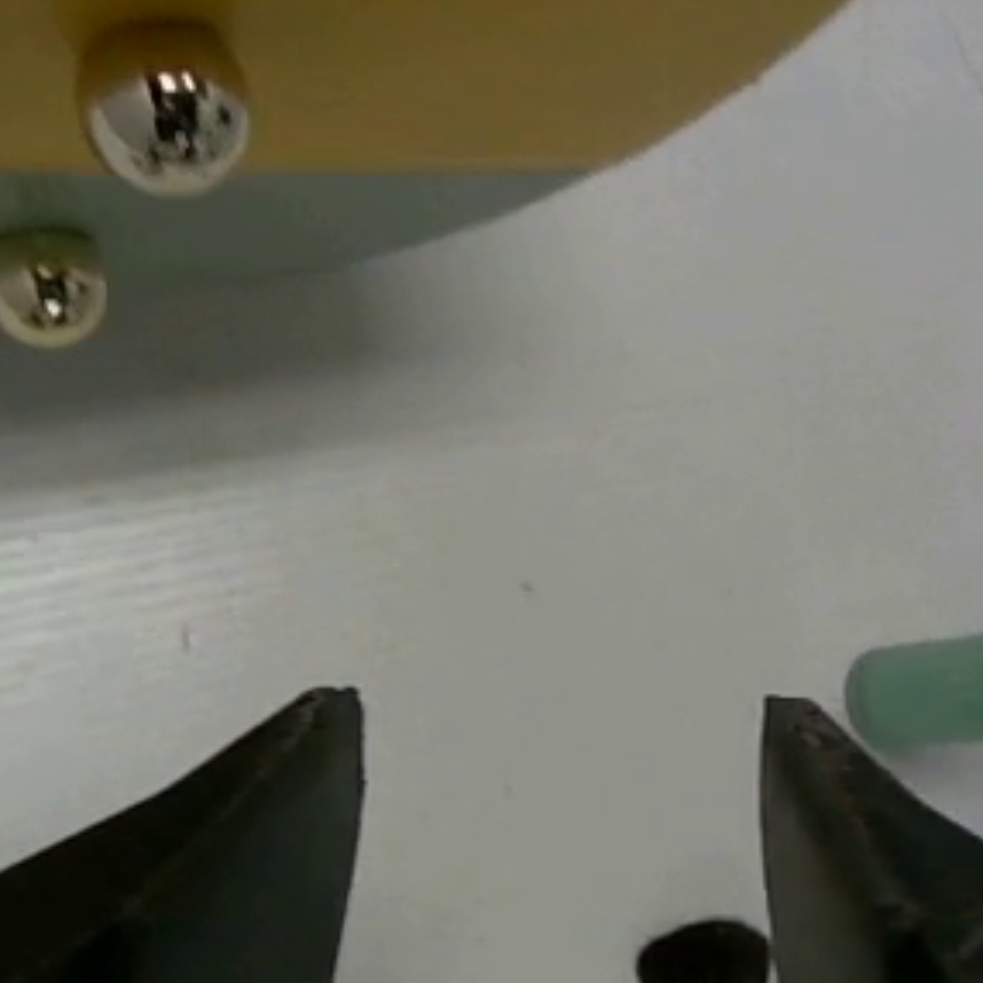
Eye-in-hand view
Can the hand, opened 1 centimeter, get around the knob located at (159, 80)? Write 1 for yes and 0 for no.
Answer: 0
Along the viewing direction, how far away is the knob located at (159, 80)?
Answer: 17.4 centimeters
